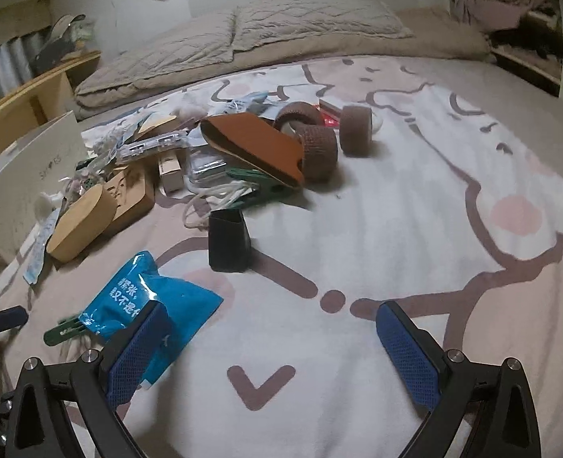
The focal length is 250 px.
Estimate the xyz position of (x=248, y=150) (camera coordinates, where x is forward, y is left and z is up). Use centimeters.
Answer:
(16.7, 2.3, 5.5)

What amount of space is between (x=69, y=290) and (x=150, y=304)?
120 millimetres

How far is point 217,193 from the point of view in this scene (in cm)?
18.5

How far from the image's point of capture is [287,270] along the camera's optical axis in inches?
5.22

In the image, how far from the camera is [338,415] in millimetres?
74

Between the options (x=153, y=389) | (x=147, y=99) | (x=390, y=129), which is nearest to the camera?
(x=153, y=389)

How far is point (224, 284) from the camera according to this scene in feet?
0.426

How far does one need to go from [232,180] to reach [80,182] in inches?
7.55

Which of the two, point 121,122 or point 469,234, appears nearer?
point 469,234

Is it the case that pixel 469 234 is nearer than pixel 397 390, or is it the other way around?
pixel 397 390

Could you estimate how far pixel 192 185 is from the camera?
197mm

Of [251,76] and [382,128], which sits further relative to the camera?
[251,76]

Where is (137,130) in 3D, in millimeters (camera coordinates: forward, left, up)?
(230, 160, 112)

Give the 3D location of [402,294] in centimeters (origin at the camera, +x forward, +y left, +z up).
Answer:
(10.8, -5.9, -3.2)

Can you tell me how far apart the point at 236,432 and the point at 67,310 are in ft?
0.496

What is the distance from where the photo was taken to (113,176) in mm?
253

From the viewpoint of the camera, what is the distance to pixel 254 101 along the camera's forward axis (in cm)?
23.3

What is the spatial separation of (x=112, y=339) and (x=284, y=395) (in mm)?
70

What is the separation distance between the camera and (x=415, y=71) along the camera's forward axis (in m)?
0.362

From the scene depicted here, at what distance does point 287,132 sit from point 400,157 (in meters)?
0.100

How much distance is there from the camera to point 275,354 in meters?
0.099

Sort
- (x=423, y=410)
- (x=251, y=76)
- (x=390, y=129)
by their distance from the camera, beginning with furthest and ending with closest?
(x=251, y=76) > (x=390, y=129) > (x=423, y=410)

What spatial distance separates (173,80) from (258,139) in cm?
77.4
